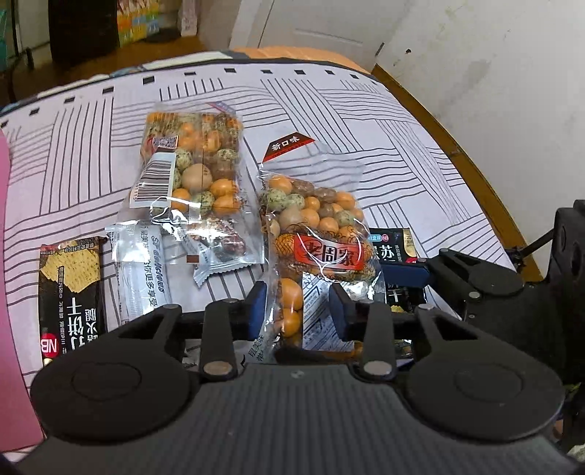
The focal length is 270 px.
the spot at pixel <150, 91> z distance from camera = 10.0 inches
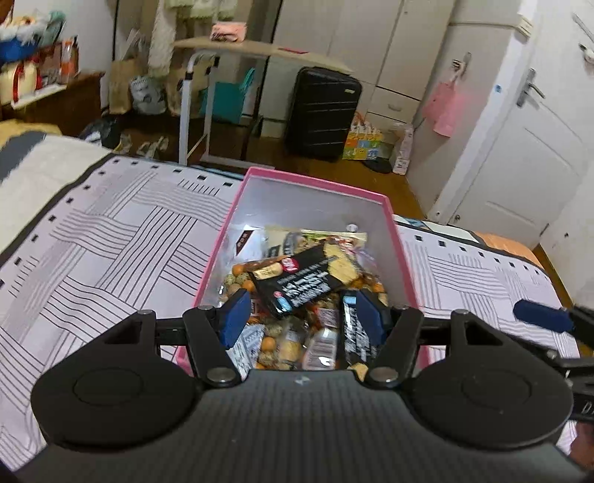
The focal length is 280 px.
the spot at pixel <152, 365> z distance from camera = 2.2 inches
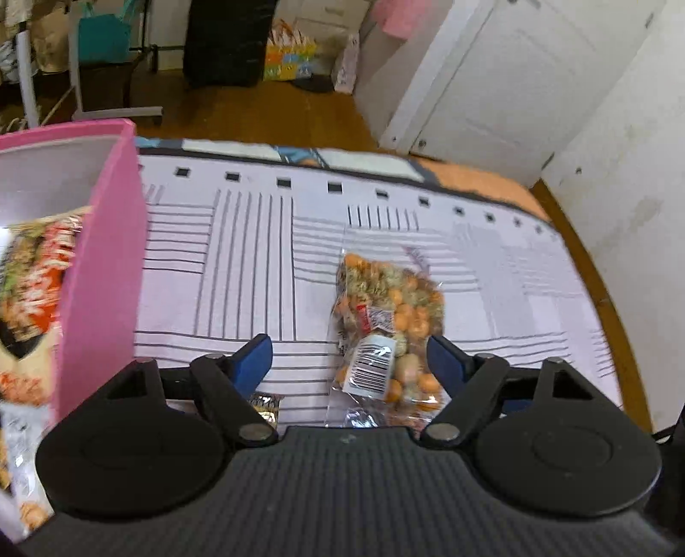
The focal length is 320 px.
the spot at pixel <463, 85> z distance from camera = 39.5 inches
